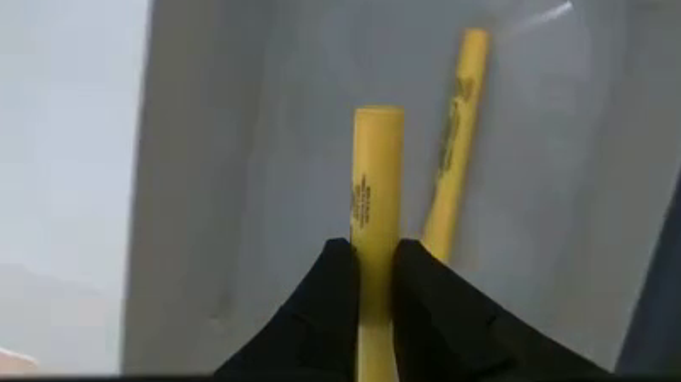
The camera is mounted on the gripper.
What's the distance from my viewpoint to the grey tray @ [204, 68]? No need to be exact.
Approx. 0.16 m
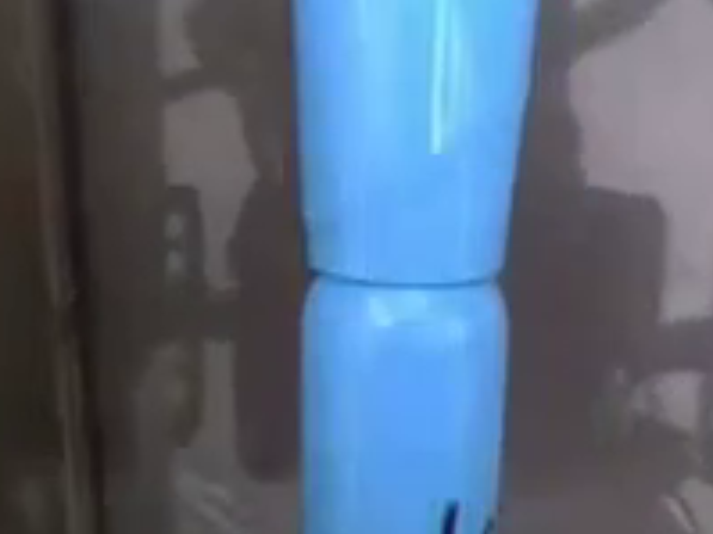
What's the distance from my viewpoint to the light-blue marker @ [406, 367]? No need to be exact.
Approx. 0.09 m
